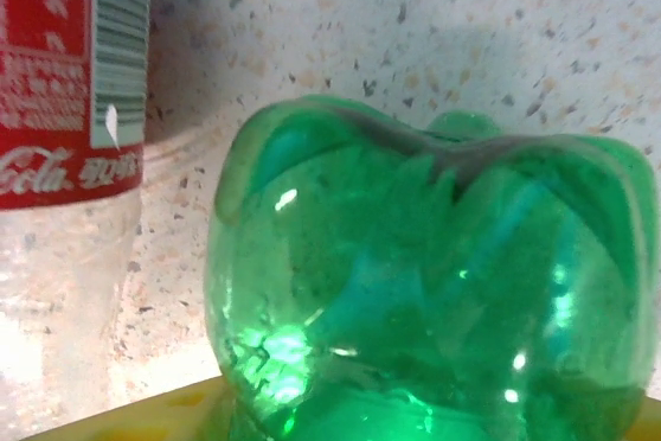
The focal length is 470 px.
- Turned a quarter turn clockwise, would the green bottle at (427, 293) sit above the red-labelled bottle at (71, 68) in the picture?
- no
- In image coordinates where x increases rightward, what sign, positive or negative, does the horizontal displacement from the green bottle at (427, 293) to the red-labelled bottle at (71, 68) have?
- negative
